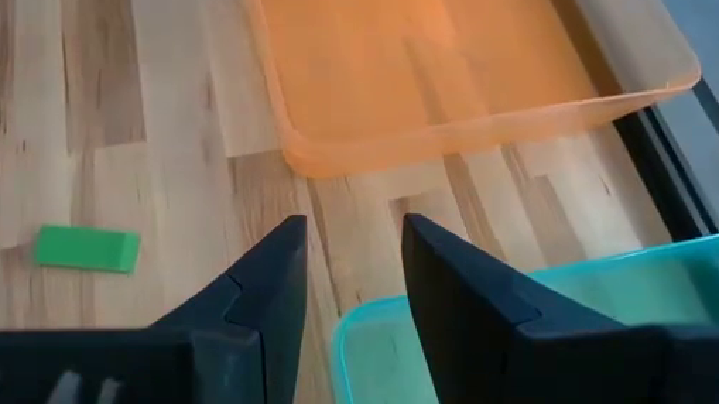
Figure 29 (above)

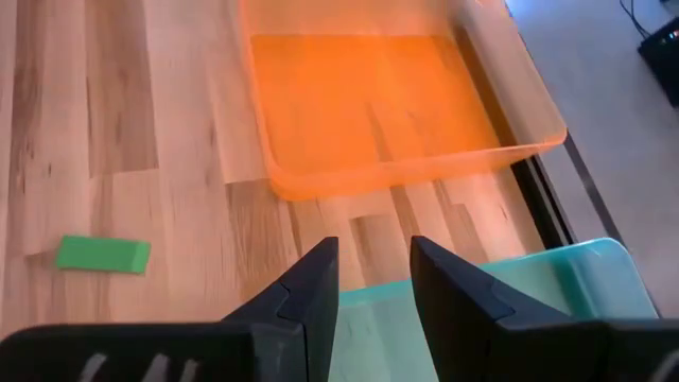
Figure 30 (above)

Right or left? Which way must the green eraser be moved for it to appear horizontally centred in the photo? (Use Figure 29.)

right

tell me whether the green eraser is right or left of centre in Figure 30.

left

